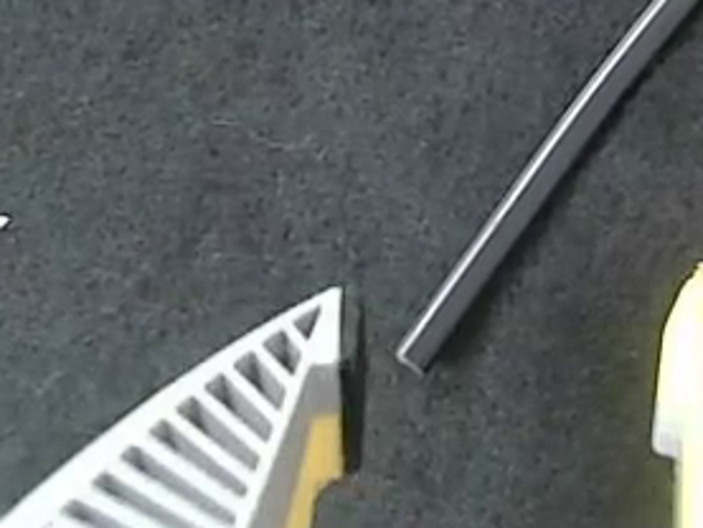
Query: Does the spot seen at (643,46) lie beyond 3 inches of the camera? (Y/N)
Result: Y
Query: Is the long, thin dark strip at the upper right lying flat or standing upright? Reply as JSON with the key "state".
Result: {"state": "lying flat"}
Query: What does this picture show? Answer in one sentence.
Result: A close view of a dark, carpet-like surface with a long, thin, shiny dark strip on it, and a white ribbed gripper finger and a yellow part at the edges of the frame.
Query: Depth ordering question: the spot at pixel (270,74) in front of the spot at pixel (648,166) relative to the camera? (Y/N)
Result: N
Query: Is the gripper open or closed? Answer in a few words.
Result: It is open.
